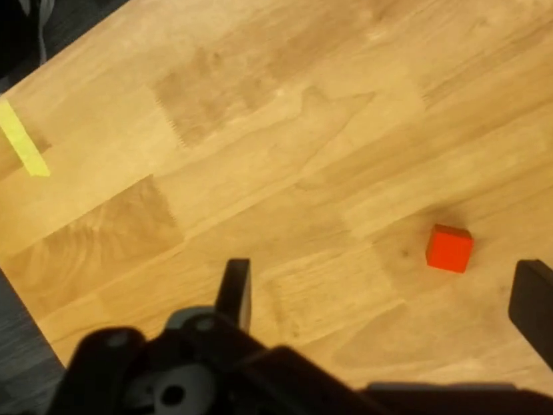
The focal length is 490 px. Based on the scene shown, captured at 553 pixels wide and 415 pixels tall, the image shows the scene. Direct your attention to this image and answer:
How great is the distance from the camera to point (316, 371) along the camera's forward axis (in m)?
0.09

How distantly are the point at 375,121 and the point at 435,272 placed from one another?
15.3cm

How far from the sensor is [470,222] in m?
0.44

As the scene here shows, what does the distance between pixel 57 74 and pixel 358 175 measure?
32.1 centimetres

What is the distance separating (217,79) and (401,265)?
0.817 ft

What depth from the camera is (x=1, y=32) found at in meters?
1.13

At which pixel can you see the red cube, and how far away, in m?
(449,249), 0.418 m

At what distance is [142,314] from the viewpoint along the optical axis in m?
0.55

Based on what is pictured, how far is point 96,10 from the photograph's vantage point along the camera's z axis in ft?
4.09

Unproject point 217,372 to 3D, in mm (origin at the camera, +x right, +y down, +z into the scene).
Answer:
(-12, 34, 100)

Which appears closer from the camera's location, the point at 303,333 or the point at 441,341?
the point at 441,341

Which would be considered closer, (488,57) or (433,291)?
(488,57)

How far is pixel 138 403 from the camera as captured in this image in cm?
10.7

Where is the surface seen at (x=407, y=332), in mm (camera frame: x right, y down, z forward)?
(130, 124, 477)

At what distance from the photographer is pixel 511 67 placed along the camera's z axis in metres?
0.41

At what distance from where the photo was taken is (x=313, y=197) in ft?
1.54

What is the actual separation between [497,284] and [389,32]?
248 millimetres

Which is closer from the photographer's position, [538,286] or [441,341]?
[538,286]
